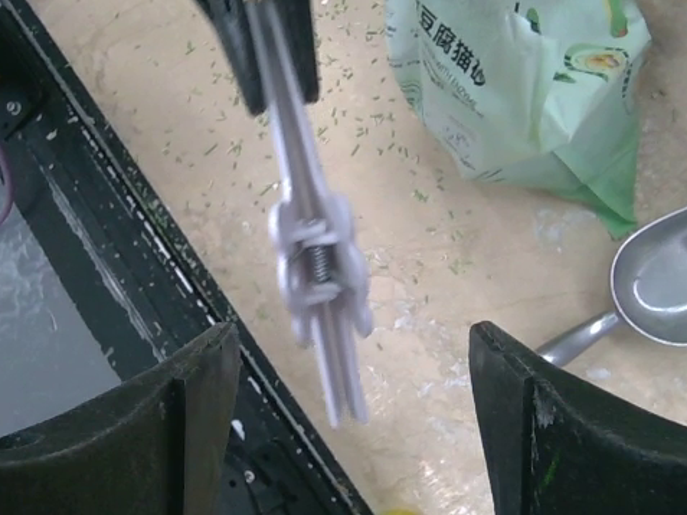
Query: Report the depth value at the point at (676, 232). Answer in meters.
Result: Close to 0.379 m.
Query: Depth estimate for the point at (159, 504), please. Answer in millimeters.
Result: Roughly 90 mm from the viewpoint.
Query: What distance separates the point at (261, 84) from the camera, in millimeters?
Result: I'd estimate 156 mm.
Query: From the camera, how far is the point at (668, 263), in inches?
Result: About 15.1 in from the camera.
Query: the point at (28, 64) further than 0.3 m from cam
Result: Yes
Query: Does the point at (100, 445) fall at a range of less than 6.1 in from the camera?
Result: Yes
